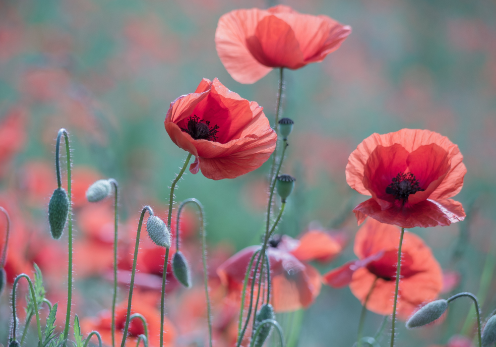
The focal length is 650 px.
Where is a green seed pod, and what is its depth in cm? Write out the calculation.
Position in the image: (58, 212)
Opposite edges: (55, 239), (60, 188)
Size in the image = √((60 − 55)² + (239 − 188)²) = 51 px
Actual size ≈ 2.1 cm
Distance = focal length × actual size ÷ size in the image = 650 × 2.1 ÷ 51 = 26.8 cm
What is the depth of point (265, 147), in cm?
27.0
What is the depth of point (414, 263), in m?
0.334
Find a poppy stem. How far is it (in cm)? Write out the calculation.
Position in the image: (70, 220)
Opposite edges: (62, 128), (67, 337)
Size in the image = √((67 − 62)² + (337 − 128)²) = 209 px
Actual size ≈ 8.8 cm
Distance = focal length × actual size ÷ size in the image = 650 × 8.8 ÷ 209 = 27.4 cm
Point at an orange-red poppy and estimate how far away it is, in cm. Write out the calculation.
Position in the image: (274, 40)
Opposite edges: (216, 46), (350, 31)
Size in the image = √((350 − 216)² + (46 − 31)²) = 135 px
Actual size ≈ 6.6 cm
Distance = focal length × actual size ÷ size in the image = 650 × 6.6 ÷ 135 = 31.8 cm
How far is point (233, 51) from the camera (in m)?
0.335
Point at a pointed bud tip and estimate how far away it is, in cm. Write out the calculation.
Position in the image: (427, 314)
Opposite edges: (406, 326), (447, 302)
Size in the image = √((447 − 406)² + (326 − 302)²) = 48 px
Actual size ≈ 2.0 cm
Distance = focal length × actual size ÷ size in the image = 650 × 2.0 ÷ 48 = 27.1 cm
